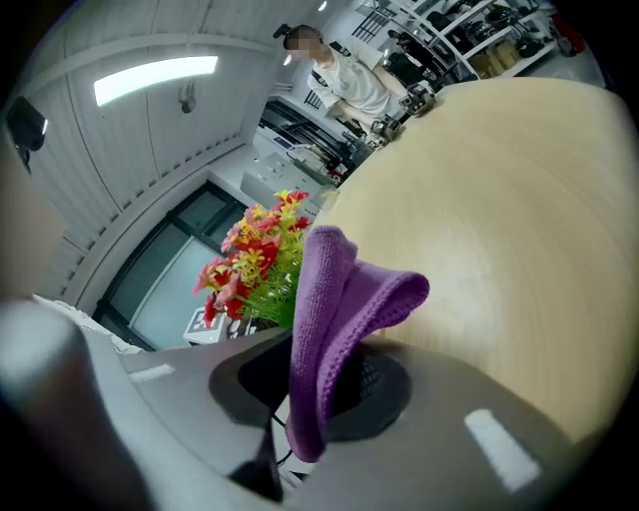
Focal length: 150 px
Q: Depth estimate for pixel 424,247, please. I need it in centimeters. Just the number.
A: 16.8
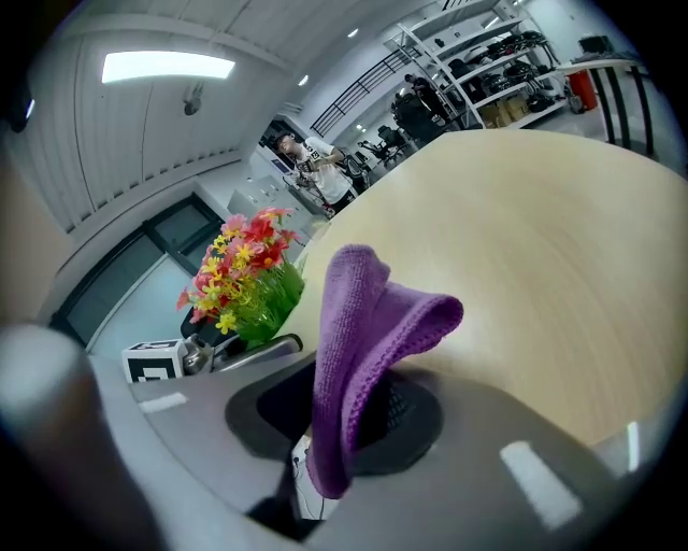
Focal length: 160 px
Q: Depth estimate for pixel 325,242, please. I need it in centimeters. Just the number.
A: 71.3
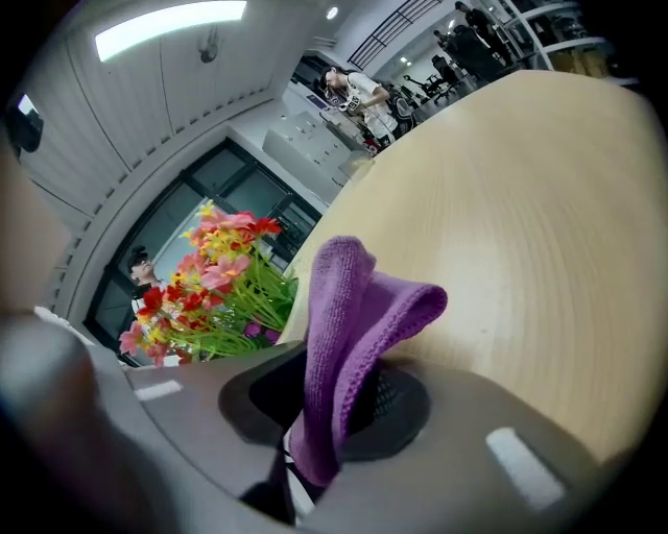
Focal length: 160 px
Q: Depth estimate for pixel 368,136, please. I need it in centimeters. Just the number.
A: 292.6
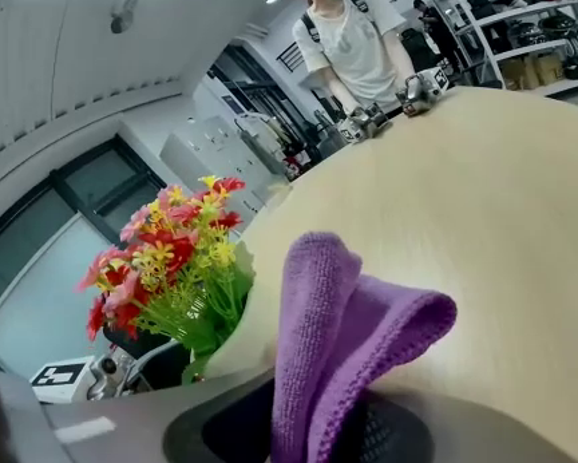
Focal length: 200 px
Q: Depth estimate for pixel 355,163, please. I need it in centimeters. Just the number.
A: 57.5
